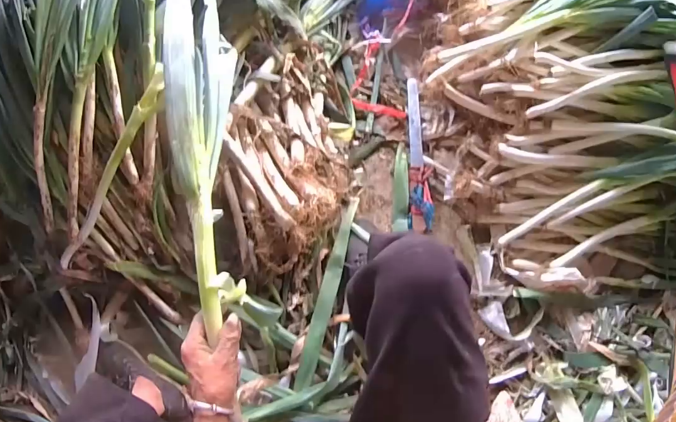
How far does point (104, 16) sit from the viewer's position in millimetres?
600

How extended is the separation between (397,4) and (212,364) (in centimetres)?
98.1

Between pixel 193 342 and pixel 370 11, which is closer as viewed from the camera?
pixel 193 342

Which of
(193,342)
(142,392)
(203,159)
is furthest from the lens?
(142,392)

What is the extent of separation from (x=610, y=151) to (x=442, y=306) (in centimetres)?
71.3

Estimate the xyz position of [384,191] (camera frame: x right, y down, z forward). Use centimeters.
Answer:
(10.9, -4.6, 90.0)

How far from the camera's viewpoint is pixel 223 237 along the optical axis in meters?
0.824

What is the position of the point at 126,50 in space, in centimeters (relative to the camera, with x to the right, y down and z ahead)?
(-44.7, -30.9, 65.9)

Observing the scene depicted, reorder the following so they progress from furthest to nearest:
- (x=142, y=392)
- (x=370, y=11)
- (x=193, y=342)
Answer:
(x=370, y=11) > (x=142, y=392) > (x=193, y=342)

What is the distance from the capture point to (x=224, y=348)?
1.299ft

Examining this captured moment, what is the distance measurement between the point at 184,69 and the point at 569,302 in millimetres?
912

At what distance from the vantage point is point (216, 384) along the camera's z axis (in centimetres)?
36.8

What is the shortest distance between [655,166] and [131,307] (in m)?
1.274

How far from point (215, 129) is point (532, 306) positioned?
0.764 meters

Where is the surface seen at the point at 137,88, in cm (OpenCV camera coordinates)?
(-41.2, -22.9, 67.3)

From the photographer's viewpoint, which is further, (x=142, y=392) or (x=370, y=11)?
(x=370, y=11)

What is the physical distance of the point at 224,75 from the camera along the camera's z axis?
530 millimetres

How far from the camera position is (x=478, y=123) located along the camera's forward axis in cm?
89.0

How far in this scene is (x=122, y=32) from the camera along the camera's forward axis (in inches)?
26.02

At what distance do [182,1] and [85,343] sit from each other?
730mm

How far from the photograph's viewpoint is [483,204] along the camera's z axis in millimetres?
845

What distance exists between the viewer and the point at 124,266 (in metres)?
0.728
